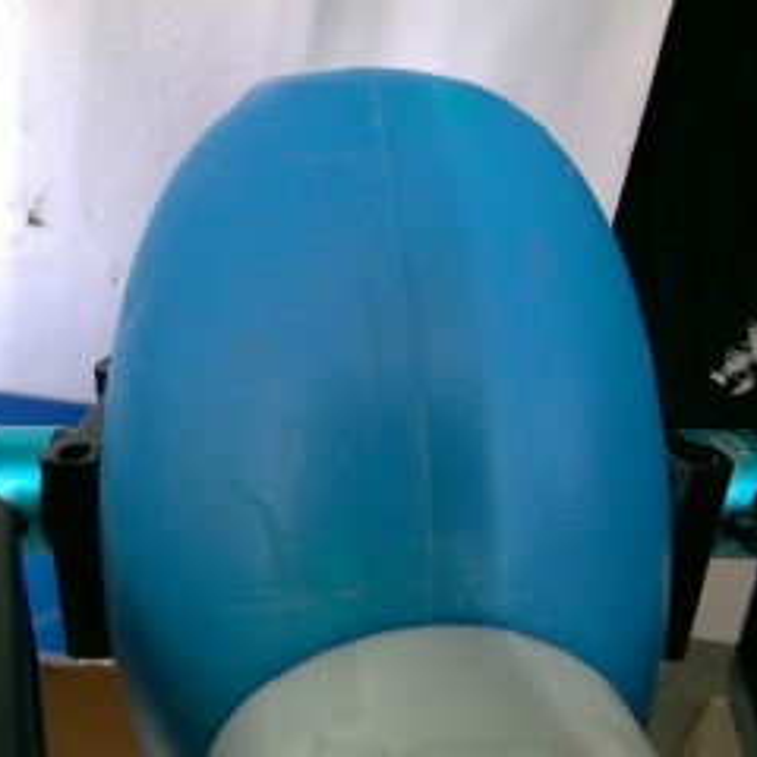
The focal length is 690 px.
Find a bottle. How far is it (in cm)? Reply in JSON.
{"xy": [383, 411], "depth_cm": 6.4}
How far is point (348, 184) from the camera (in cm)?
7.1
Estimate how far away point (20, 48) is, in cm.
28.1
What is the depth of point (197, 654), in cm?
6.5
